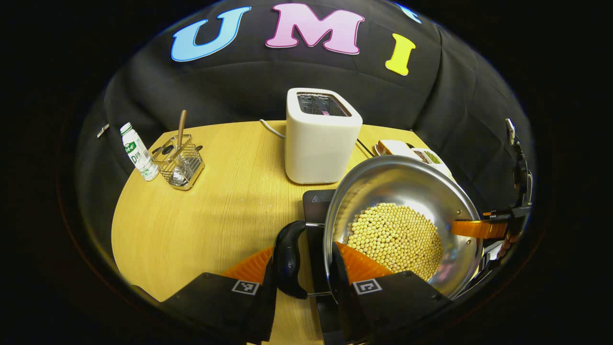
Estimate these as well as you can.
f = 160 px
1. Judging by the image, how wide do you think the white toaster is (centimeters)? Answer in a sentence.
I'd put it at 11 cm.
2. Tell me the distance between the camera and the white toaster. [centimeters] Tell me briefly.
Roughly 21 cm from the viewpoint.
